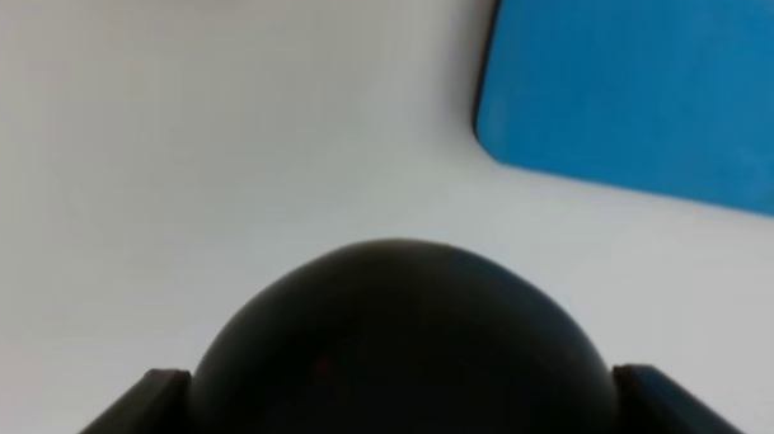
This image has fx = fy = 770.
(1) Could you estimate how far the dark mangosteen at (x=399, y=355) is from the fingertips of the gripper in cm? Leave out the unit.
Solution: 4.4
